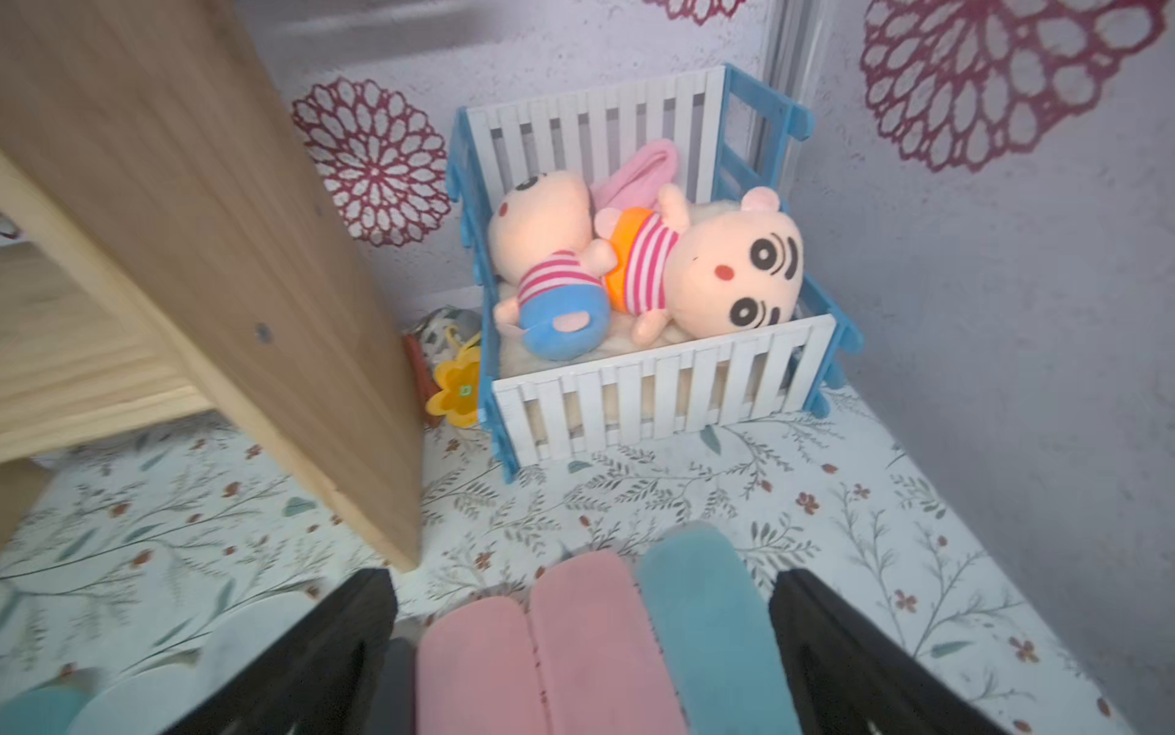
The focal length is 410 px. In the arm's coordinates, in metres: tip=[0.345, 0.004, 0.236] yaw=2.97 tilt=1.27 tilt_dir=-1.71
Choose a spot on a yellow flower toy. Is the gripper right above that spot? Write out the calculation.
Yellow flower toy: pixel (458, 388)
Where the gripper would land: (620, 733)
Error right in the image ≈ -0.142 m
Error up in the image ≈ 0.233 m
Image right, in the arm's axes = (cos(yaw), sin(yaw)) = (cos(2.97), sin(2.97)) = (-0.985, 0.171)
Image up, in the arm's axes = (-sin(yaw), cos(yaw)) = (-0.171, -0.985)
Move = error right × image right + error up × image up = -0.142 × (-0.985, 0.171) + 0.233 × (-0.171, -0.985) = (0.100, -0.254) m
Target = tip + move = (0.345, 0.004) + (0.100, -0.254) = (0.445, -0.250) m
Distance to move = √(0.100² + (-0.254)²) = 0.273 m
Lined up (within 0.02 m)? 0.273 ≥ 0.02, so no
